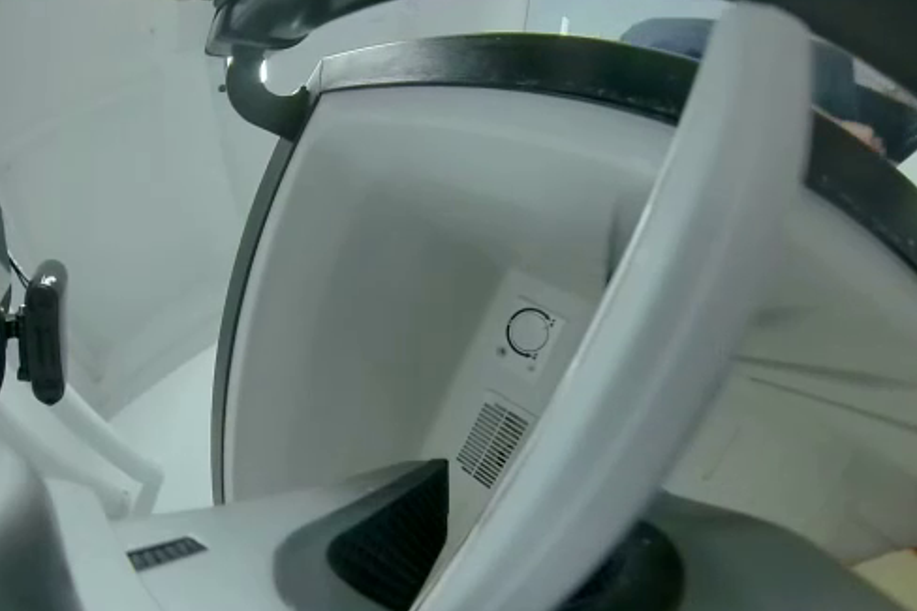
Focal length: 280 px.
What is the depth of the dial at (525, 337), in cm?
25.3
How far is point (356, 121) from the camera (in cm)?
7.5
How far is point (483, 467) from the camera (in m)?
0.277
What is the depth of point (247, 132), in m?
1.321
